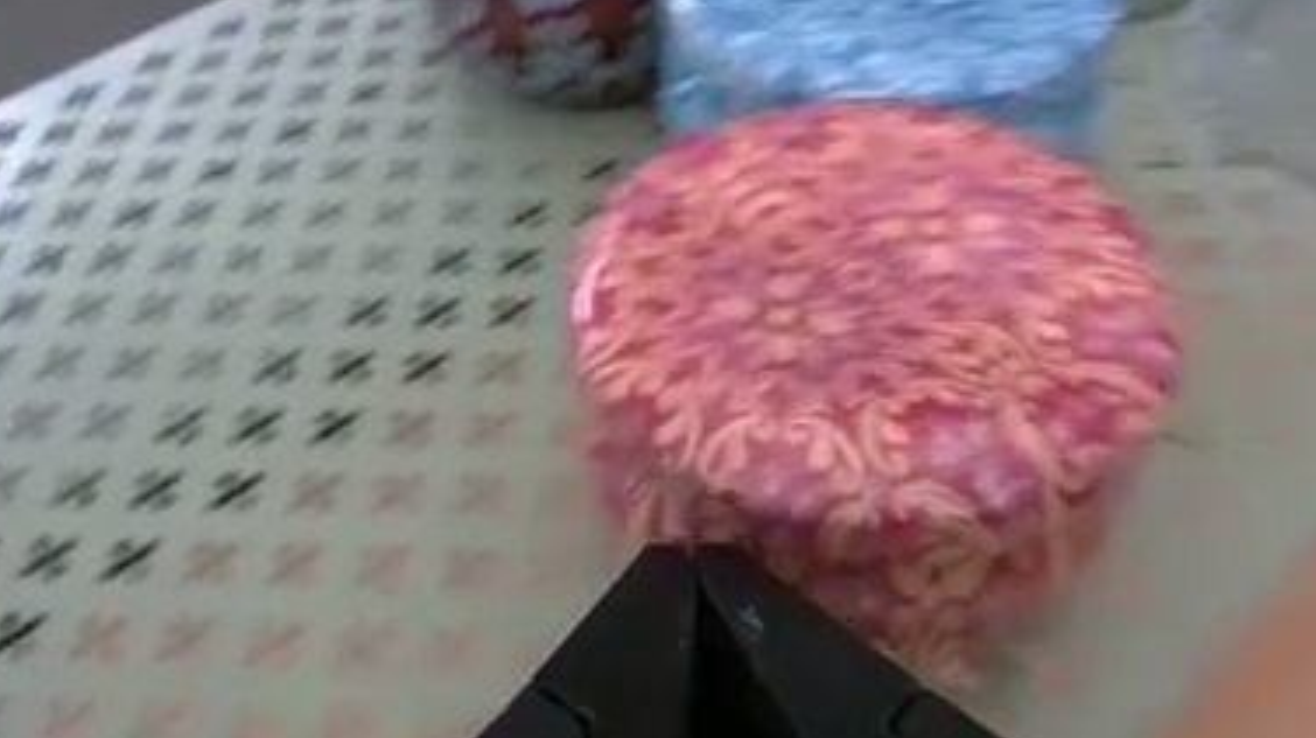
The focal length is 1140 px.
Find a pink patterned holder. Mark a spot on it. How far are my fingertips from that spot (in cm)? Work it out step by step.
Where the fingertips would meet: pixel (682, 596), depth ≈ 11.0 cm
Pink patterned holder: pixel (883, 344), depth ≈ 11.6 cm
Ahead = object depth - fingertip depth = 11.6 - 11.0 = 0.6 cm
Right of the fingertips ≈ 2.1 cm
Down from the fingertips ≈ -2.4 cm
Total distance = sqrt(ahead^2 + right^2 + down^2) = sqrt(0.6^2 + 2.1^2 + (-2.4)^2) = 3.2 cm
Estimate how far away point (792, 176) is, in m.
0.133
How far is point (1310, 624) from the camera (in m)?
0.278
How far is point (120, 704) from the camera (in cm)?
13.9
